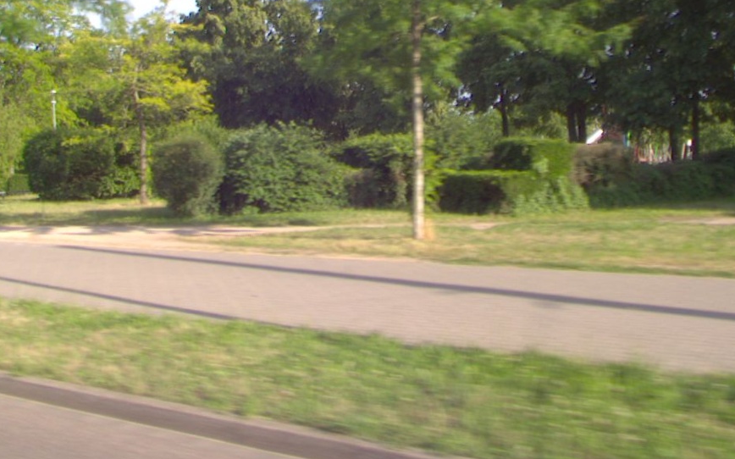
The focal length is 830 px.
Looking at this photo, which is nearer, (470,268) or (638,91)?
(470,268)

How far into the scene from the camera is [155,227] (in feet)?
58.9

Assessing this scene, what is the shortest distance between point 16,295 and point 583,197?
14549mm

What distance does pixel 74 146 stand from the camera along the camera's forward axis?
97.2 ft

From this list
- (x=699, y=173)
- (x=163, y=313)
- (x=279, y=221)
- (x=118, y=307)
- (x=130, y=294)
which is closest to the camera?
(x=163, y=313)

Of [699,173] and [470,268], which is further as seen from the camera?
[699,173]

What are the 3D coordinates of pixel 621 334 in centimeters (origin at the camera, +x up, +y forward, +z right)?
(-78, 676, 195)

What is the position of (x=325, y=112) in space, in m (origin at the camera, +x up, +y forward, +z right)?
(6.34, 46.40, -2.40)

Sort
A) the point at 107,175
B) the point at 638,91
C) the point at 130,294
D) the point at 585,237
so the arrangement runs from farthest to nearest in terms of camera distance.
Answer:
the point at 107,175, the point at 638,91, the point at 585,237, the point at 130,294

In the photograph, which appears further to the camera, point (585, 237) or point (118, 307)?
point (585, 237)

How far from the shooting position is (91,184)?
29.8 meters

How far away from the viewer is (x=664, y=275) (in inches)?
385

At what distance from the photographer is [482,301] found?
27.0 feet

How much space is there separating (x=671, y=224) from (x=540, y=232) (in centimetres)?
273

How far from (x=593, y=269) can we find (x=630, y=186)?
1182 centimetres

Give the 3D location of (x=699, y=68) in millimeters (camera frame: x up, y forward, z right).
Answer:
(4724, 26048, 10014)

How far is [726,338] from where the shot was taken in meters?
6.66

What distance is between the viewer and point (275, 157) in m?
20.5

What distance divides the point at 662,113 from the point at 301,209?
39.9 ft

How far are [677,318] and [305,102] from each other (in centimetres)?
4051

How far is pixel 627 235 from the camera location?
45.7ft

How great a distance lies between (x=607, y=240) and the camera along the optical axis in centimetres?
1303

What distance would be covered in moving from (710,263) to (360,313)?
5.02 m
